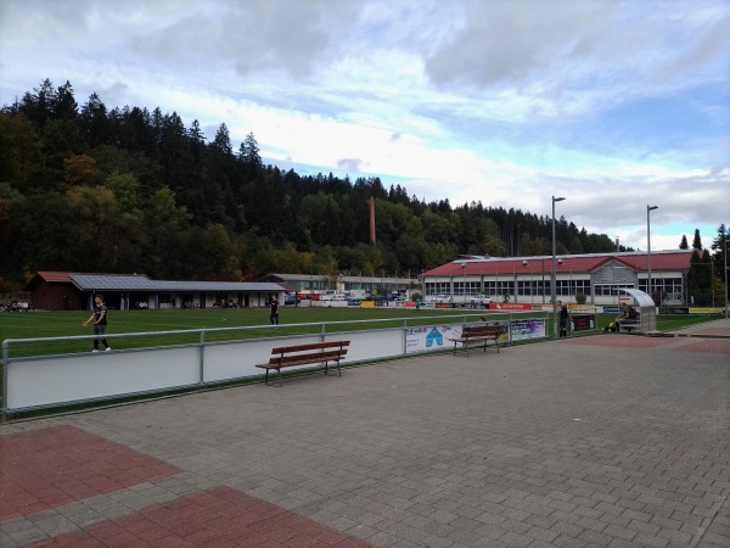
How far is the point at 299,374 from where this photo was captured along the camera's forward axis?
41.7 ft

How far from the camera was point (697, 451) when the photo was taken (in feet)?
22.1

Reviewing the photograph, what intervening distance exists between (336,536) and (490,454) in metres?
2.79

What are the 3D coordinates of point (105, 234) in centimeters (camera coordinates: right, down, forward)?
(-3768, -574, 7950)

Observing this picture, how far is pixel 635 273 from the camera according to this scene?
71.5m

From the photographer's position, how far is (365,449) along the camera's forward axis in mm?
6707

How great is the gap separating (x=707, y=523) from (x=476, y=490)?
6.37 ft

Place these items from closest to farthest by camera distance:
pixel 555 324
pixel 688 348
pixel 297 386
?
pixel 297 386
pixel 688 348
pixel 555 324

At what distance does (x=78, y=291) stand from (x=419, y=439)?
6472cm

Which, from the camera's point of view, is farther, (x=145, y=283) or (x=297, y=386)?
(x=145, y=283)

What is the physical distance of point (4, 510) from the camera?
4.75m

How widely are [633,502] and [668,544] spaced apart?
864mm

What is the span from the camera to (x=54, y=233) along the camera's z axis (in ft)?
248

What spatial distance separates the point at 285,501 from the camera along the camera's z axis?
5.05 meters

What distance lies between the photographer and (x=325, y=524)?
14.9 ft

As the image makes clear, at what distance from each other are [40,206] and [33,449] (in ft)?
268

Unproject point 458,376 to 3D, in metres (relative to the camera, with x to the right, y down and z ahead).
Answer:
(2.15, 2.37, 12.64)

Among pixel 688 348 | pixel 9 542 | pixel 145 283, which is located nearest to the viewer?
pixel 9 542

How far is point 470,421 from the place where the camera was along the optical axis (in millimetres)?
8180

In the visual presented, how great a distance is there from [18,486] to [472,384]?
27.7ft

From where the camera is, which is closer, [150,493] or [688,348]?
[150,493]

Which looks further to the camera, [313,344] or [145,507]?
[313,344]

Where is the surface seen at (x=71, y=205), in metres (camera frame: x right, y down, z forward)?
(-41.51, -9.71, 77.44)
